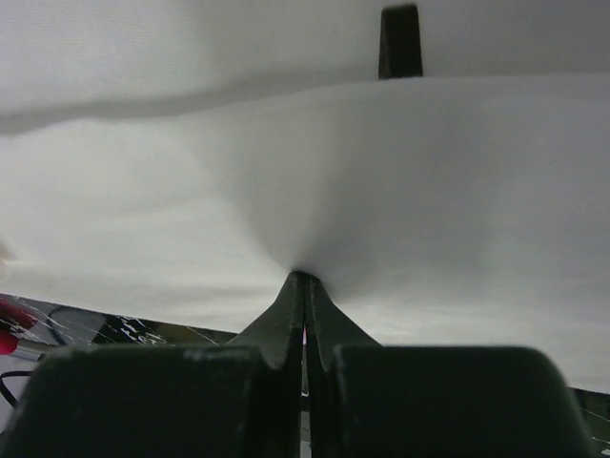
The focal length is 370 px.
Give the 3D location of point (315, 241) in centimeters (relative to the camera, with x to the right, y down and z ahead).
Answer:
(0.2, 0.3, 12.6)

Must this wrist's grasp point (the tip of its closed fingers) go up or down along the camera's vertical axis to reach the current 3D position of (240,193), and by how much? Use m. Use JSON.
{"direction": "up", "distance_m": 0.032}

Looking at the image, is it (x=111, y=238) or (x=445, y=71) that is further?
(x=111, y=238)

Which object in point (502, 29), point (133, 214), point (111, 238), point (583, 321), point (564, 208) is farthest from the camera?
point (111, 238)

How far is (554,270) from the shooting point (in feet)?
0.339

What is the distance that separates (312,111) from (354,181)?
0.023 m

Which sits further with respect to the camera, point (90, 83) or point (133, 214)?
point (133, 214)

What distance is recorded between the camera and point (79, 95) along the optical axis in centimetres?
10.8

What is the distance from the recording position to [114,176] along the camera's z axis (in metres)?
0.131

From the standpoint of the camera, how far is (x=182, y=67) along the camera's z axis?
0.296 feet

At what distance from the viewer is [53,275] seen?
0.219m

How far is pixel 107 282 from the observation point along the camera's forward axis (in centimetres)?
20.4

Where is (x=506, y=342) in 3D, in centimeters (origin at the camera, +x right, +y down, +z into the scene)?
(7.3, 4.0, 13.8)

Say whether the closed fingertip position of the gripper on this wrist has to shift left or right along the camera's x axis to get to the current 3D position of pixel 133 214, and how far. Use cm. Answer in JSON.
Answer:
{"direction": "left", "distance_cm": 6.7}

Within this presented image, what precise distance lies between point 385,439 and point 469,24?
67mm

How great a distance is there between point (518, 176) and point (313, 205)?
0.180 feet

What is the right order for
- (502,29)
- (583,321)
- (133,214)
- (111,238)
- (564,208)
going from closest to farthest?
(502,29)
(564,208)
(583,321)
(133,214)
(111,238)

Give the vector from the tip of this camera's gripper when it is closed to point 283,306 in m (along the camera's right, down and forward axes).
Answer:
(-0.005, 0.002, -0.043)

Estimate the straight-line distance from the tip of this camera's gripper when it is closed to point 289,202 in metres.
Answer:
0.045

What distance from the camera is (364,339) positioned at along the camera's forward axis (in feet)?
0.275

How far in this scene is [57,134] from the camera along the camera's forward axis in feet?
0.398

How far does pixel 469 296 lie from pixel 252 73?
0.313 feet

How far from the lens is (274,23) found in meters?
0.075

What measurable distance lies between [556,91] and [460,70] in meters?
0.018

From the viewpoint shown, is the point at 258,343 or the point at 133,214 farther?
the point at 133,214

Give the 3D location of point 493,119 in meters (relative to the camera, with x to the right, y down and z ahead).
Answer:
(0.038, -0.023, 0.077)

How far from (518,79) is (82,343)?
46.2cm
